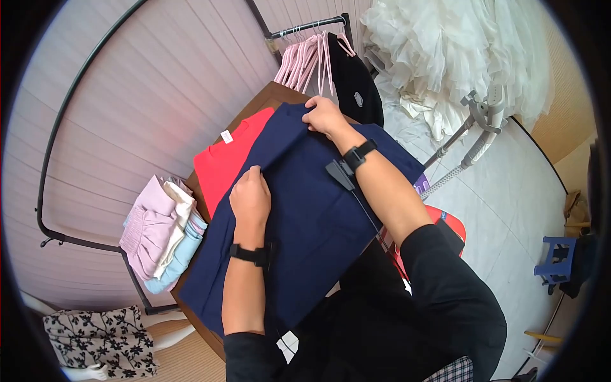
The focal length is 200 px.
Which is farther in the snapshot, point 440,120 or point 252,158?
point 440,120

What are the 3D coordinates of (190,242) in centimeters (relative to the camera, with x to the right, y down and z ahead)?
(-29.9, 14.2, 44.3)

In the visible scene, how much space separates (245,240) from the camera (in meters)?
0.322

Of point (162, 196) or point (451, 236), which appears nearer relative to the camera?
point (162, 196)

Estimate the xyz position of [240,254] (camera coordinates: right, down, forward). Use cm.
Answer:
(-10.6, 11.1, 30.7)

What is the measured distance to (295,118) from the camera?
1.466 ft

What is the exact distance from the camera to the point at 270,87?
23.13 inches

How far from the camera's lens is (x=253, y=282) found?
0.299 m

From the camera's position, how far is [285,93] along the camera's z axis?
57.5 centimetres

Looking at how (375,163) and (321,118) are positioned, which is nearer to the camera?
(375,163)

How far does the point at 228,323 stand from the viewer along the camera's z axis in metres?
0.267

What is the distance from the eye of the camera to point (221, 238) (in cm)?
43.9

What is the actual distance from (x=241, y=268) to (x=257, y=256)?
0.037 metres

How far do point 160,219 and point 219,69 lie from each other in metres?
0.461

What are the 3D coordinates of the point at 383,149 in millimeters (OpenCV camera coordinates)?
(181, -90, 417)

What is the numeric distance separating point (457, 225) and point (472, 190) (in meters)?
0.627

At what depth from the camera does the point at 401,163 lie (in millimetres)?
404

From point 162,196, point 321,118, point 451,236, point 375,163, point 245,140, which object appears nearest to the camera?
point 375,163

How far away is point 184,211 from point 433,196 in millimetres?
1209

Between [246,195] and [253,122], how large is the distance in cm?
28.8

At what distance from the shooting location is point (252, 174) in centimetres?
35.2

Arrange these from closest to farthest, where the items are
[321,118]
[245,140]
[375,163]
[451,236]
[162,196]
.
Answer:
[375,163]
[321,118]
[162,196]
[245,140]
[451,236]

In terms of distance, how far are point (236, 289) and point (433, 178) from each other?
1.205 m
